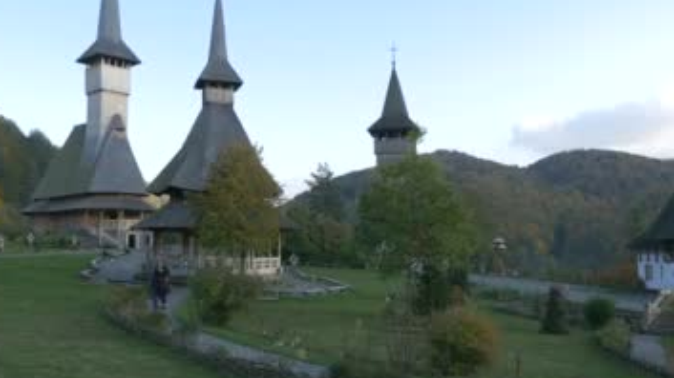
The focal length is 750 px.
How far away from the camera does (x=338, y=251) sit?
181 feet

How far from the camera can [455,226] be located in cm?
2886

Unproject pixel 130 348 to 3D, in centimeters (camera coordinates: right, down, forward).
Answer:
(-426, 329, 1531)

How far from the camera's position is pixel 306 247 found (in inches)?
2148

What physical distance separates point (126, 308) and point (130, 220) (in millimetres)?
36796

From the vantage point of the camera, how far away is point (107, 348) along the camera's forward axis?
15.0 m

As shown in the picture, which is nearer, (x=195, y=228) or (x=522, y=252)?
(x=195, y=228)

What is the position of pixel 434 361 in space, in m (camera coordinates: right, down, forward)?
(1.98, 3.52, 15.05)

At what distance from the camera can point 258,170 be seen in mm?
30601

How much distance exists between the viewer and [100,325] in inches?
739

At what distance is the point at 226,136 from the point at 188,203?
545cm

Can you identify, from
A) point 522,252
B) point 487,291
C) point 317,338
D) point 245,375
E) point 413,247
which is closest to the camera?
point 245,375

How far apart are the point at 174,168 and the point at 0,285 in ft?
39.0

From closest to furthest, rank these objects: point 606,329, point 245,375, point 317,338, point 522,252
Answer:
1. point 245,375
2. point 317,338
3. point 606,329
4. point 522,252

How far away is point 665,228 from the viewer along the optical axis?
1630 inches

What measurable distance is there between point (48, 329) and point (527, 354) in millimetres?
12460

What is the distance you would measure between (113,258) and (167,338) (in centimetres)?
2587

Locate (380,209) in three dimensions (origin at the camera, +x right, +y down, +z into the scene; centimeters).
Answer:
(172, 80, 2925)

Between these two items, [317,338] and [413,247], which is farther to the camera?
[413,247]

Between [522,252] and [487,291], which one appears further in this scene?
[522,252]

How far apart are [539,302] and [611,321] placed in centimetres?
618

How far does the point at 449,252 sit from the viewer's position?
94.1 feet

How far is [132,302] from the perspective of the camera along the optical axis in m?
19.6
